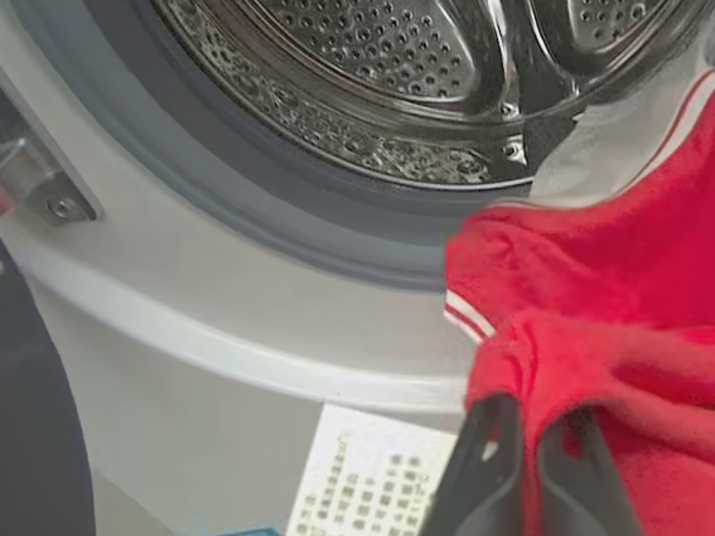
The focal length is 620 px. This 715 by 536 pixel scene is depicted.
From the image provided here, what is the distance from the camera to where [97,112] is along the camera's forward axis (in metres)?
0.280

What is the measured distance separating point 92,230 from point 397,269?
0.137m

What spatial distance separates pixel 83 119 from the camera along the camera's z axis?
0.926ft

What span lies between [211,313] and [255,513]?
0.640 feet

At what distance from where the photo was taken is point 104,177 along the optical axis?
299mm

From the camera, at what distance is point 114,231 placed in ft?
1.028

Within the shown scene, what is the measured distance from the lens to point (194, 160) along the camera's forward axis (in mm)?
290

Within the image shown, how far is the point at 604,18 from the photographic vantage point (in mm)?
540

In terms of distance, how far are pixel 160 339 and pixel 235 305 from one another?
0.041 meters

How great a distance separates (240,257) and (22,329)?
0.090 metres

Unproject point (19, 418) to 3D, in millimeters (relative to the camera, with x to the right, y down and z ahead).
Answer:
(-129, 59, 272)

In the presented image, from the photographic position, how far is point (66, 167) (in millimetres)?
294

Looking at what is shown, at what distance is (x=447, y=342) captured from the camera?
1.100 ft

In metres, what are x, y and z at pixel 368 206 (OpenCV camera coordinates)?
(0.006, -0.030, 0.312)

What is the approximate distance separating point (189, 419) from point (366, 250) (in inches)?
6.35

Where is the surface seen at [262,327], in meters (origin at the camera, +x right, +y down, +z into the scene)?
(-0.047, 0.031, 0.338)

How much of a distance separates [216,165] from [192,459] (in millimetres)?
218

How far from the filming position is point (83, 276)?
0.324 metres
